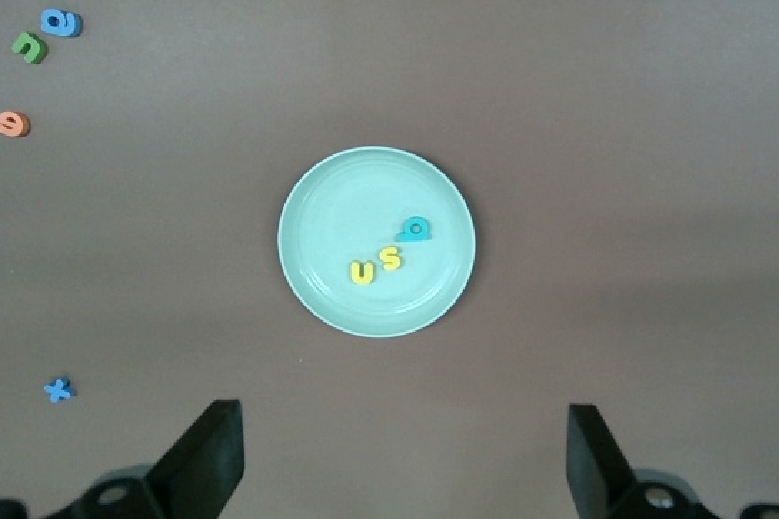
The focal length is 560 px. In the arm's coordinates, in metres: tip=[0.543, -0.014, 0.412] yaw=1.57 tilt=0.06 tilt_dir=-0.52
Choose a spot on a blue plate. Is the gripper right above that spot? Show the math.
Blue plate: pixel (375, 228)
Going straight down, the gripper lands at: (444, 206)
Offset right in the picture ≈ -0.073 m
Offset up in the picture ≈ -0.024 m
Picture right, in the arm's axes = (cos(yaw), sin(yaw)) = (cos(1.57), sin(1.57)) = (0.001, 1.000)
Picture up, in the arm's axes = (-sin(yaw), cos(yaw)) = (-1.000, 0.001)
Move = offset right · picture right + offset up · picture up = -0.073 · (0.001, 1.000) + (-0.024) · (-1.000, 0.001) = (0.024, -0.073) m
New position = tip + move = (0.543, -0.014) + (0.024, -0.073) = (0.567, -0.087) m
Distance to move = √(0.024² + (-0.073)²) = 0.077 m
Lined up (within 0.02 m)? 0.077 ≥ 0.02, so no
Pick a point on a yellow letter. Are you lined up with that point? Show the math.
Yellow letter: pixel (390, 256)
Going straight down, the gripper lands at: (444, 206)
Offset right in the picture ≈ -0.057 m
Offset up in the picture ≈ -0.053 m
Picture right, in the arm's axes = (cos(yaw), sin(yaw)) = (cos(1.57), sin(1.57)) = (0.001, 1.000)
Picture up, in the arm's axes = (-sin(yaw), cos(yaw)) = (-1.000, 0.001)
Move = offset right · picture right + offset up · picture up = -0.057 · (0.001, 1.000) + (-0.053) · (-1.000, 0.001) = (0.053, -0.057) m
New position = tip + move = (0.543, -0.014) + (0.053, -0.057) = (0.596, -0.071) m
Distance to move = √(0.053² + (-0.057)²) = 0.078 m
Lined up (within 0.02 m)? 0.078 ≥ 0.02, so no
